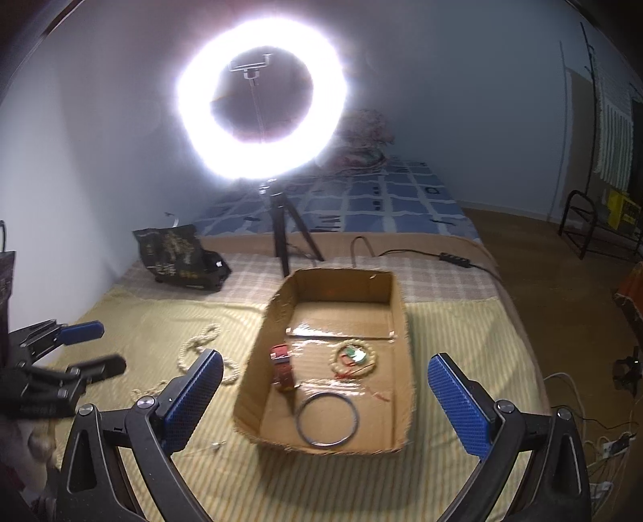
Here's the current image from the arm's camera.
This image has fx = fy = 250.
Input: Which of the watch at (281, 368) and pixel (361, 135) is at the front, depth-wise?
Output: Going with the watch at (281, 368).
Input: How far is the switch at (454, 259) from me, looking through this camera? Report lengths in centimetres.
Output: About 47.3 centimetres from the camera.
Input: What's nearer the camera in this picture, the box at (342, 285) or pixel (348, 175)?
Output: The box at (342, 285) sits closer.
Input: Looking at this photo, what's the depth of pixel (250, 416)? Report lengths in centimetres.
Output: 23.9 centimetres, roughly.
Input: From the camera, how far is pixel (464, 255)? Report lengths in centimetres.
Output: Looks like 49.9 centimetres.
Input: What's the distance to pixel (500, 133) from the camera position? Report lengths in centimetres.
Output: 112.8 centimetres or so.
